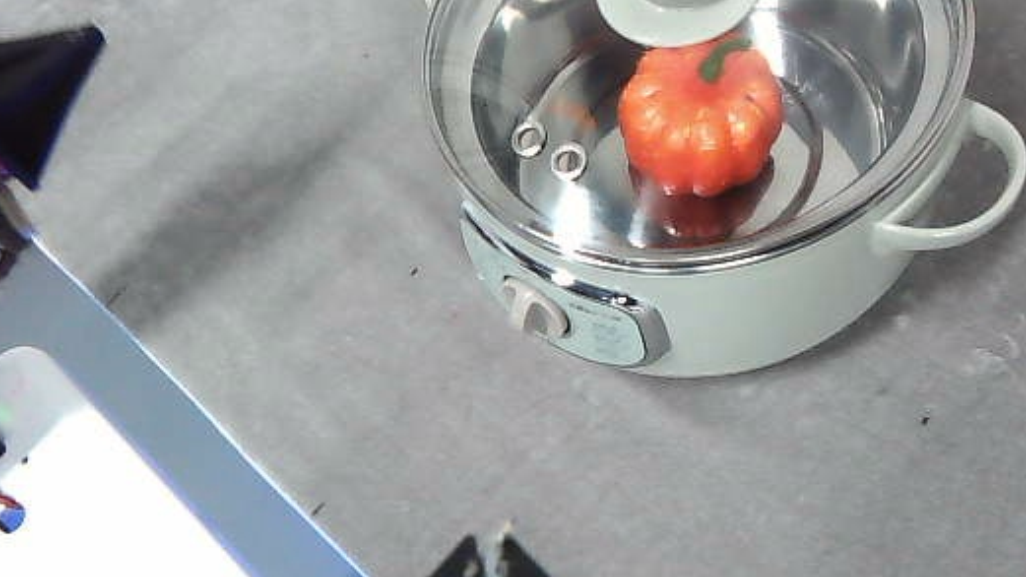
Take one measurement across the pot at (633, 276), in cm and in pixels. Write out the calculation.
Real size ≈ 24.9 cm
Opposite edges: (440, 146), (1025, 146)
Apparent size = 1025 - 440 = 585 px
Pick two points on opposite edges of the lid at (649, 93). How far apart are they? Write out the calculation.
Real size ≈ 23.6 cm
Opposite edges: (428, 93), (961, 93)
Apparent size = 961 - 428 = 533 px
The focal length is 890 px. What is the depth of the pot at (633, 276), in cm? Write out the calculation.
Distance from the camera = focal length · real size / apparent size = 890 · 24.9 / 585 = 37.9 cm
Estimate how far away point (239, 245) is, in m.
0.59
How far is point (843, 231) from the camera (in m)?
0.36
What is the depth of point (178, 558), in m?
0.52
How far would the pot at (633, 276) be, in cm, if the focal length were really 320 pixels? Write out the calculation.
Distance from the camera = focal length · real size / apparent size = 320 · 24.9 / 585 = 13.6 cm
